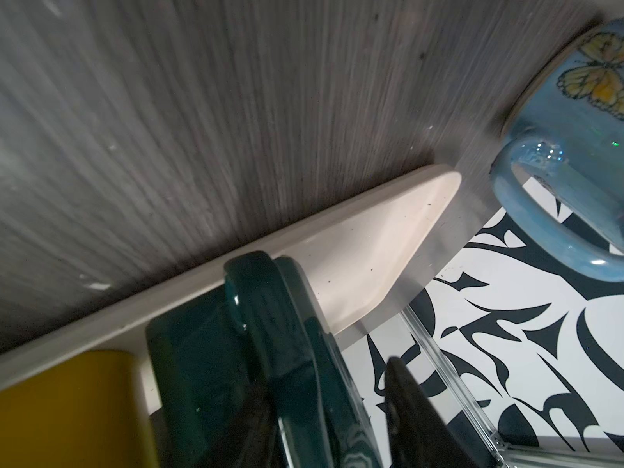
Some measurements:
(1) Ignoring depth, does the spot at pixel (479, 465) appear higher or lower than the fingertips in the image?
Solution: lower
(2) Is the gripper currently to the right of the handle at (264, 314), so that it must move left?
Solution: yes
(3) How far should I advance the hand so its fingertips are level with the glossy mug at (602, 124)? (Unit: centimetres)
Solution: 7.7 centimetres
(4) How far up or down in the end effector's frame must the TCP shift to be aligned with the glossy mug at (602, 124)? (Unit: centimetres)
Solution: up by 7.0 centimetres
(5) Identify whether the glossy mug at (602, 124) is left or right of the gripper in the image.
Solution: right
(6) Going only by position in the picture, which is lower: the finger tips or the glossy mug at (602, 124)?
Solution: the finger tips
